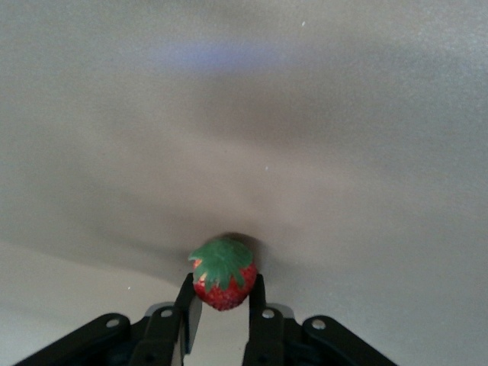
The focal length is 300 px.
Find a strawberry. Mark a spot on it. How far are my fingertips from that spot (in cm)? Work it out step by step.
Where the fingertips would meet: pixel (226, 291), depth: about 16.4 cm
Strawberry: pixel (224, 267), depth: about 13.0 cm
Ahead = object depth - fingertip depth = 13.0 - 16.4 = -3.4 cm
Right of the fingertips: about 0.1 cm
Down from the fingertips: about -2.3 cm
Total distance = sqrt(ahead^2 + right^2 + down^2) = sqrt((-3.4)^2 + 0.1^2 + (-2.3)^2) = 4.1 cm
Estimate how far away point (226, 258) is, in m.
0.133
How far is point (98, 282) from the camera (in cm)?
17.6
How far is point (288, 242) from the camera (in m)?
0.145
